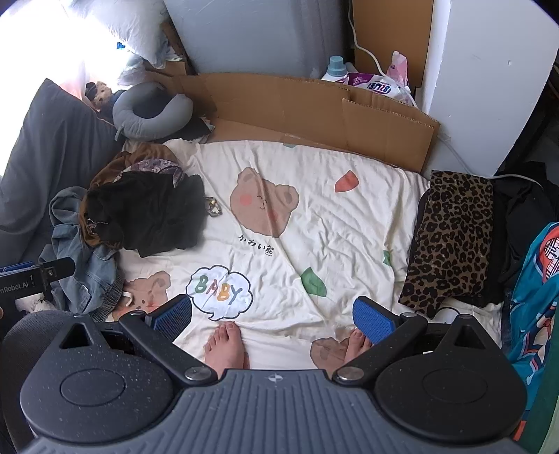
the spot at <93, 158> z-depth: 0.718 meters
less depth (the spot at <234, 49> vs the spot at <211, 145>): the spot at <234, 49>
3D dist the spot at <211, 145> to the spot at <178, 42>: 0.409 meters
the spot at <93, 158> to the spot at <322, 152> dist: 0.788 meters
the spot at <178, 42> vs the spot at <231, 129> nearer: the spot at <178, 42>
lens-to-spot at <322, 152> distance: 0.744 meters
the spot at <196, 196> range from camera: 0.733 meters
the spot at <234, 49> to the spot at <231, 129> straight line: 0.324 meters
